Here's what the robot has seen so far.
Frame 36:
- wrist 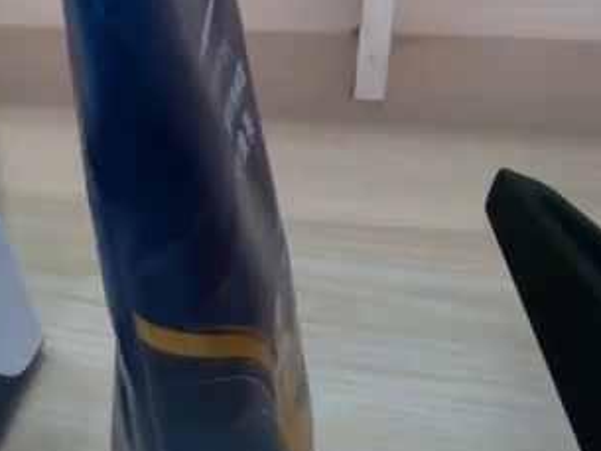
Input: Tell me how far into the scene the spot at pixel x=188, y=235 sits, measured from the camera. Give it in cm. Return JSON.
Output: {"value_cm": 10.2}
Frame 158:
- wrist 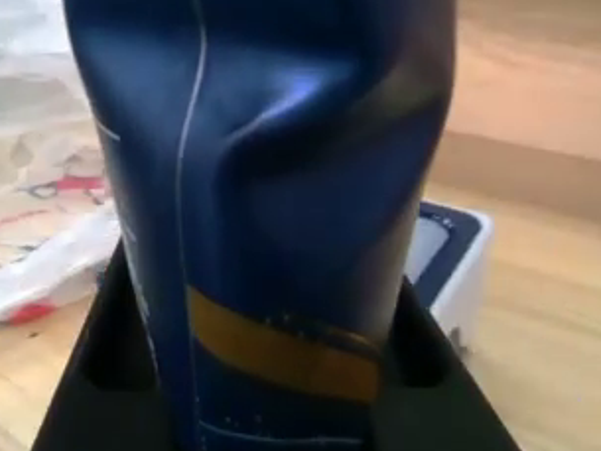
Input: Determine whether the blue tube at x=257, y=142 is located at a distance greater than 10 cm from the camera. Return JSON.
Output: {"value": false}
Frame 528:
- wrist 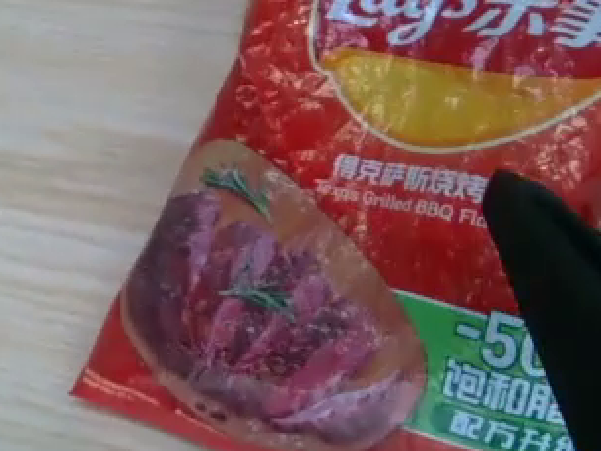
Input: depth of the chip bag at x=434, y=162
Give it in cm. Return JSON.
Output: {"value_cm": 15.9}
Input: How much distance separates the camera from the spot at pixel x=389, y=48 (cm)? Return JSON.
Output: {"value_cm": 16.4}
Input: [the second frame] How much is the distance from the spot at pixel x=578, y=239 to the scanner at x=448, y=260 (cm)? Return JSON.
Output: {"value_cm": 20.5}
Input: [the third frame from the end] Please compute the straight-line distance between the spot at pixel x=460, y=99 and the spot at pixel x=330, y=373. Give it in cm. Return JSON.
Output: {"value_cm": 21.1}
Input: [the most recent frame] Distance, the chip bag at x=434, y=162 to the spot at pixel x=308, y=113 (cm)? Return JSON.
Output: {"value_cm": 3.4}
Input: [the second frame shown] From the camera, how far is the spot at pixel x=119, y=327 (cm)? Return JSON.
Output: {"value_cm": 9.0}
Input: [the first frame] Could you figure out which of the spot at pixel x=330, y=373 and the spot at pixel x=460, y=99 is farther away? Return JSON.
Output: {"value": "spot at pixel x=460, y=99"}
